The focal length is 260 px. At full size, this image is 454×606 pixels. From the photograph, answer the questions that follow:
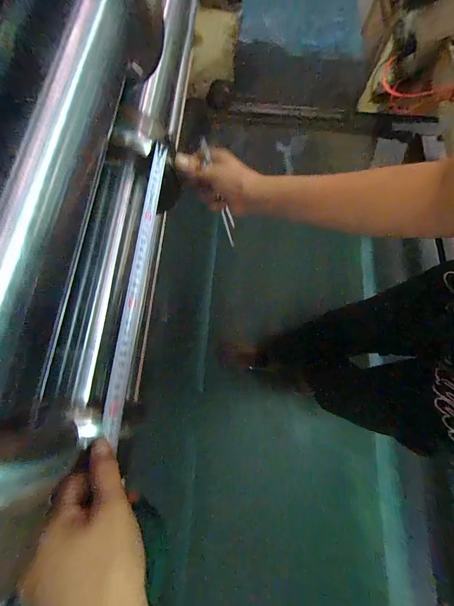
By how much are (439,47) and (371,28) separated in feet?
0.896

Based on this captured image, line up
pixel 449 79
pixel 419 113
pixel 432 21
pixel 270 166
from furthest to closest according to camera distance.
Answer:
pixel 270 166
pixel 419 113
pixel 449 79
pixel 432 21

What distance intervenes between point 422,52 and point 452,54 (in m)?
0.114

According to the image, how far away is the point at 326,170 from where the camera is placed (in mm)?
1453

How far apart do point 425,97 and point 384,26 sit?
1.098 feet

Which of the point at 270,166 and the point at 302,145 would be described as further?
the point at 270,166

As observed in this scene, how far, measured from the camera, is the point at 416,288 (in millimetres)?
498

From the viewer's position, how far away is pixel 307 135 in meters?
1.366

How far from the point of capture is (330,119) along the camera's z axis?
130.9 centimetres

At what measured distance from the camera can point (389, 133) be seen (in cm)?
127.2

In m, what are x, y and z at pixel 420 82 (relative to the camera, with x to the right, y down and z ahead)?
(0.814, -0.927, 1.088)

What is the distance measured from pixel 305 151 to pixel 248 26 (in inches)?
29.03

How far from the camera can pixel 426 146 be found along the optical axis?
126.6cm

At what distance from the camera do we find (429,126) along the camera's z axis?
120.4 cm

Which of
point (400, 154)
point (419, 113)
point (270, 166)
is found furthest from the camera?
point (270, 166)

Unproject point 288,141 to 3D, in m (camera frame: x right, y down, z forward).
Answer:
(0.329, -0.870, 1.393)

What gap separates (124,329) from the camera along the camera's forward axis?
25.6 centimetres

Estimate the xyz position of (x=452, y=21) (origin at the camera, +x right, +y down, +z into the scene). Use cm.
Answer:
(79.4, -98.7, 90.9)

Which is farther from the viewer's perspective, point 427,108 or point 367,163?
point 367,163

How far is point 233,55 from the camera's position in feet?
3.746

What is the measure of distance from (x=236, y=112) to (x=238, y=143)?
0.510 feet

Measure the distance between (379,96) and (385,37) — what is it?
20.5cm

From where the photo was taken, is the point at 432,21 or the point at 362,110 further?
the point at 362,110
